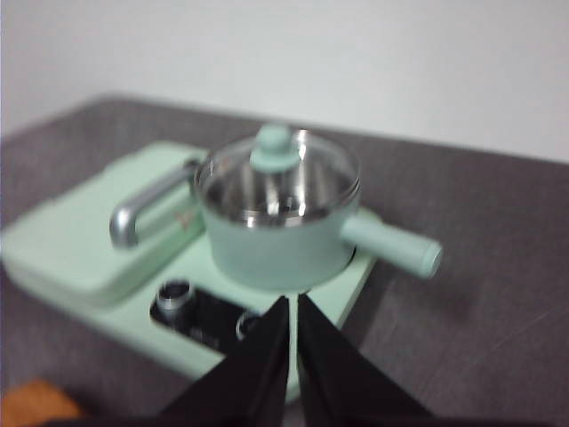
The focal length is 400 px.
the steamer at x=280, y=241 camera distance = 0.335 m
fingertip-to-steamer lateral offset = Left: 0.010 m
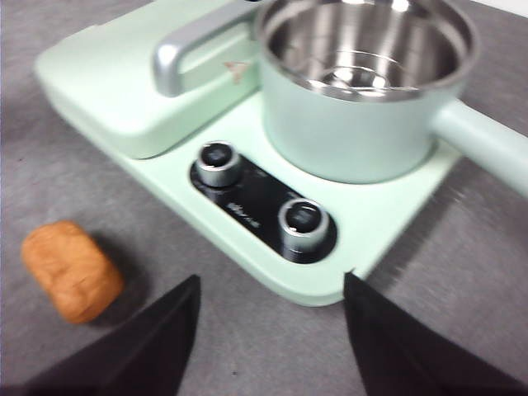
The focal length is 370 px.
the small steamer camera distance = 0.227 m
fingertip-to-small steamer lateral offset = Right: 0.056 m
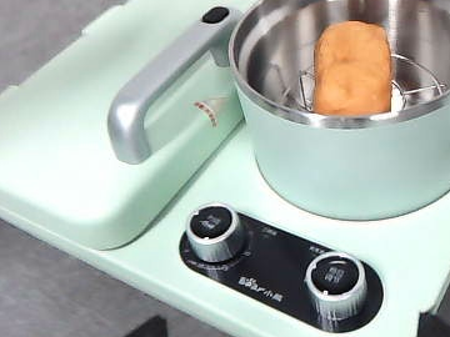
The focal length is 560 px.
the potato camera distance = 0.322 m
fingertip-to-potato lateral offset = Right: 0.036 m
